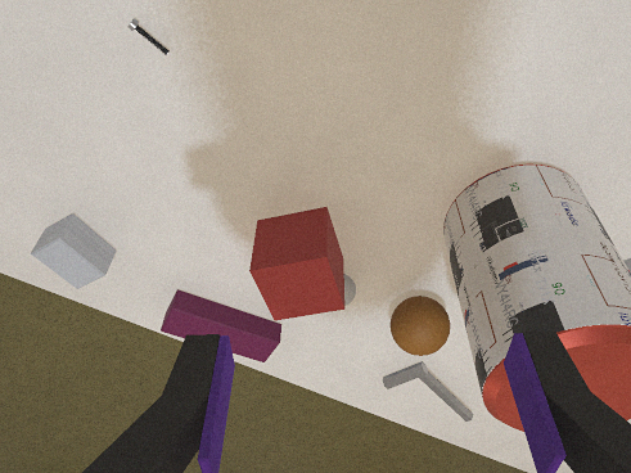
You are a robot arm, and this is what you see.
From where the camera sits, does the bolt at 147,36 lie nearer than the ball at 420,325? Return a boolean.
True
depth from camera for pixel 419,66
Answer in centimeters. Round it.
Roughly 23 centimeters.
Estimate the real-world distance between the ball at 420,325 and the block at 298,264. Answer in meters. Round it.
Roughly 0.09 meters.
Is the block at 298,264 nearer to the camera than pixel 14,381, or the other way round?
The block at 298,264.
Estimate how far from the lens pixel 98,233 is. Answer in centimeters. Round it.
Roughly 30 centimeters.
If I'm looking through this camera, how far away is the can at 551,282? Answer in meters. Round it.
Roughly 0.20 meters.
